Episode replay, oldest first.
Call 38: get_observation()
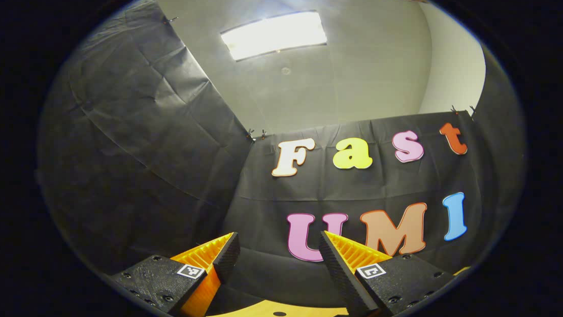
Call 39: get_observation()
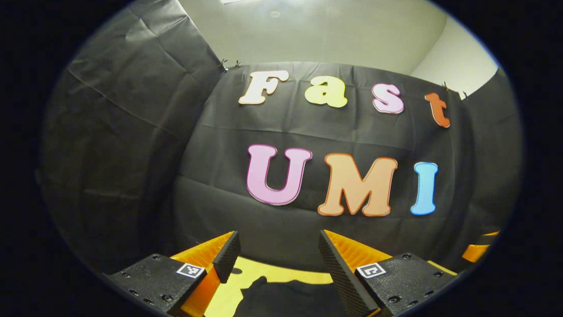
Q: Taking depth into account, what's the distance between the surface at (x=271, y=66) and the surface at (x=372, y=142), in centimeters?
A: approx. 81.7 centimetres
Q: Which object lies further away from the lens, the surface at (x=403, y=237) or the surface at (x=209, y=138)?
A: the surface at (x=209, y=138)
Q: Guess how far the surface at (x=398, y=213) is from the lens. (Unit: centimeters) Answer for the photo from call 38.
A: approx. 54.3 centimetres
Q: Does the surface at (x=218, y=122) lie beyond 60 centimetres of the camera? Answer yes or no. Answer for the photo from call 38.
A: yes
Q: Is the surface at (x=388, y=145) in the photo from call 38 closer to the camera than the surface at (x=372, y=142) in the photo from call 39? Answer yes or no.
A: no
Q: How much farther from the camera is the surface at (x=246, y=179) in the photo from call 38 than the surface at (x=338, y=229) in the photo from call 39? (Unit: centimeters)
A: 53.9 centimetres
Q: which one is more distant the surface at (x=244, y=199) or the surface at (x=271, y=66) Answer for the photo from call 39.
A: the surface at (x=271, y=66)
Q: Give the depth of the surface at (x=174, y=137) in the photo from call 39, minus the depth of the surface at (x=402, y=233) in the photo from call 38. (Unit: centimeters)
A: 27.1 centimetres
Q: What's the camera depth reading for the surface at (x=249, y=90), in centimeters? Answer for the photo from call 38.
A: approx. 208.8 centimetres
